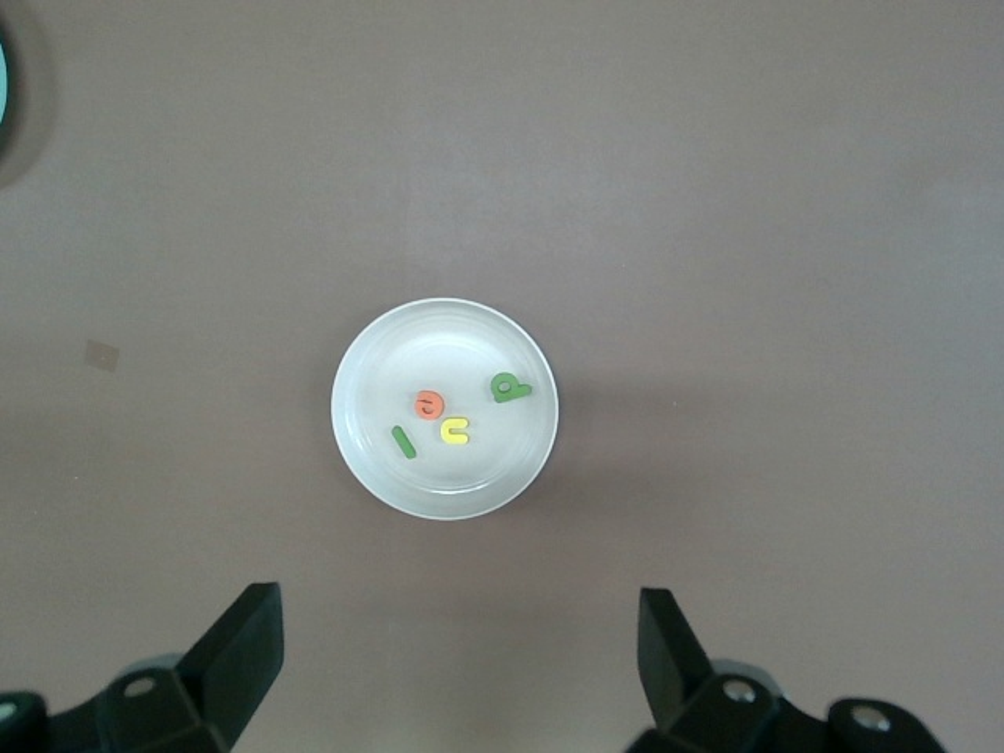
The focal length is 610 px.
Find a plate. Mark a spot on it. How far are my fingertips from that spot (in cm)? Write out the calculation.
Where the fingertips would meet: at (465, 600), depth ≈ 16.4 cm
Plate: at (444, 392), depth ≈ 54.8 cm
Ahead = object depth - fingertip depth = 54.8 - 16.4 = 38.4 cm
Right of the fingertips ≈ -4.4 cm
Down from the fingertips ≈ -4.7 cm
Total distance = √(ahead² + right² + down²) = √(38.4² + (-4.4)² + (-4.7)²) = 38.9 cm
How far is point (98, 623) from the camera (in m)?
0.60
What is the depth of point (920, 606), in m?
0.57
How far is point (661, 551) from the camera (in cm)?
57.0
